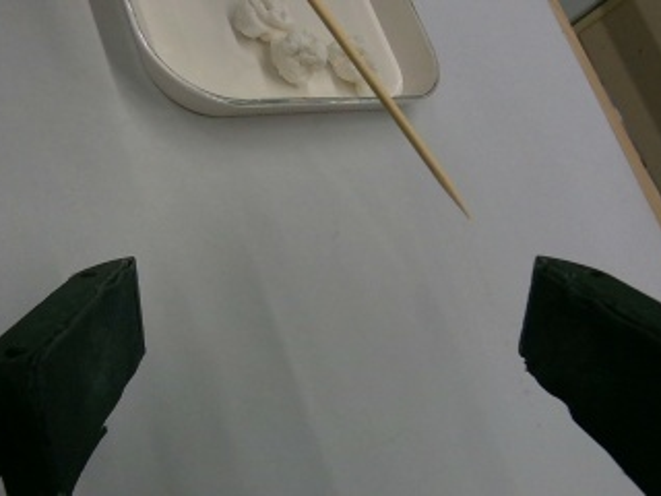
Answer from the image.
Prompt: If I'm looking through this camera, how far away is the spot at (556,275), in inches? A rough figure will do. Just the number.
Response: 3

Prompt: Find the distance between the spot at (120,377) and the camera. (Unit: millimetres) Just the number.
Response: 78

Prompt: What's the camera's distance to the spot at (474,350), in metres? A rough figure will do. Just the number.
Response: 0.20

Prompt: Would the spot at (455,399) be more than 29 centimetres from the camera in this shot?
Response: no

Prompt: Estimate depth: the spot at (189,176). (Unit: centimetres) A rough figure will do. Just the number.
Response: 15

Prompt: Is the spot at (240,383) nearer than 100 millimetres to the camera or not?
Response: no

